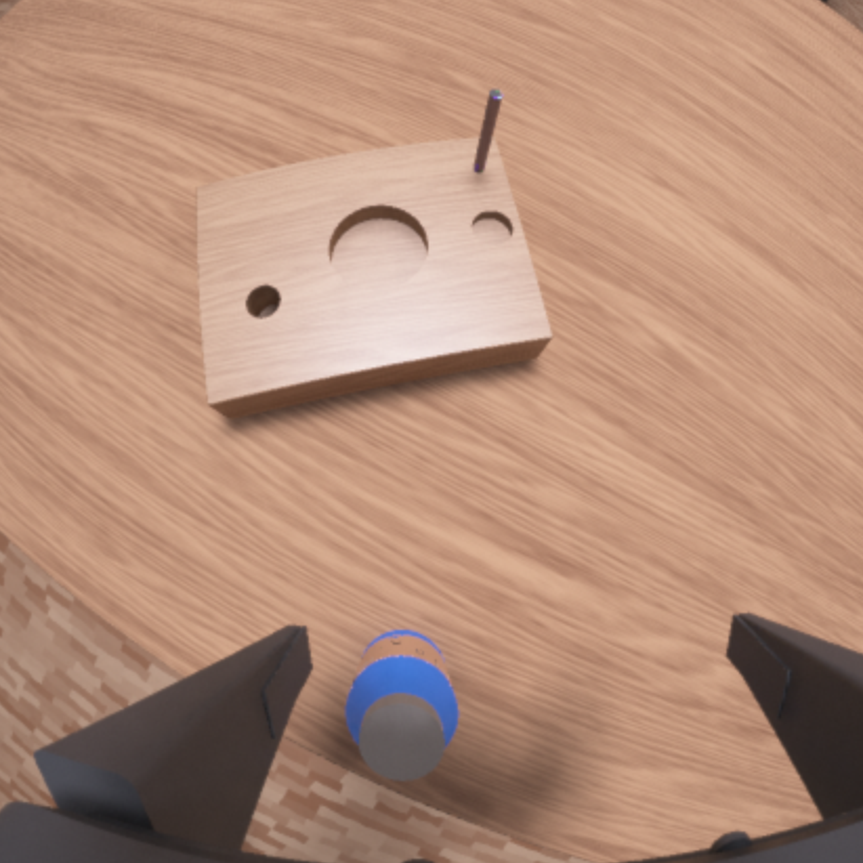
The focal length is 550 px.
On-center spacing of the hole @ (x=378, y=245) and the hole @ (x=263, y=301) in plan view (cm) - 6 centimeters
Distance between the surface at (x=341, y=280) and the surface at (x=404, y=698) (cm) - 19 centimeters
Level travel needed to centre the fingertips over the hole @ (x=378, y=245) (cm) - 18 centimeters
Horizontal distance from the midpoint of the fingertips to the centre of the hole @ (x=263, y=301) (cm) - 17 centimeters
